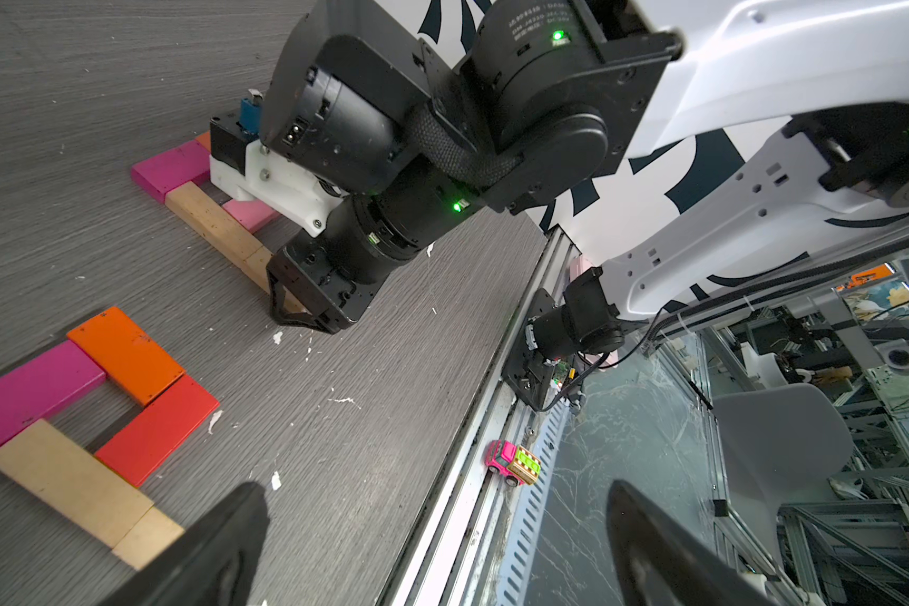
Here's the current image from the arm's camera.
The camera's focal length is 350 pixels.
Query: how much to nudge the hand left or right for the magenta seen at x=17, y=399
Answer in millimetres. Count right as positive.
Result: -223
Query: how far do the fingers have to go forward to get to the magenta seen at x=17, y=399
Answer in millimetres.
Result: 87
